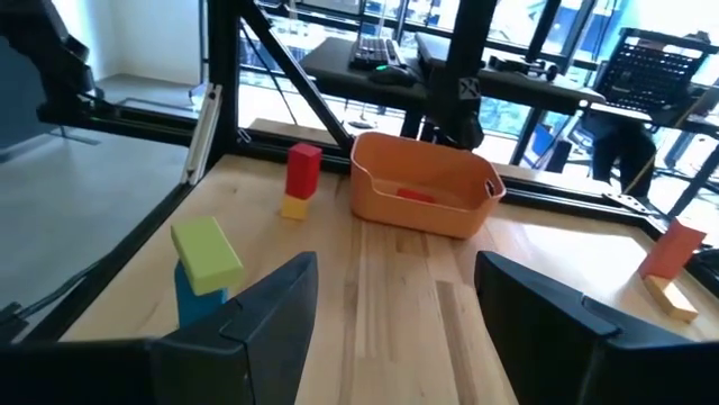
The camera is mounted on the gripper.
Which half of the picture (left or right) would you mask so that the blue block at (196, 307) stays visible?
[A] left
[B] right
B
If the photo were rotated 90 degrees counterclockwise, would the red block at (306, 155) appear above or below the blue block at (196, 307)?
[A] below
[B] above
B
Poking the lime-green bar so it moves toward the image's vertical centre line: left or right side?
[A] left
[B] right
A
With fake shallow focus locked on the nearest part of the scene, which of the lime-green bar or the red block at (306, 155) would look softer?
[A] the lime-green bar
[B] the red block
B
If the camera pans steadily, which direction, right or left, keeps the lime-green bar in view the longest?
[A] left
[B] right
A
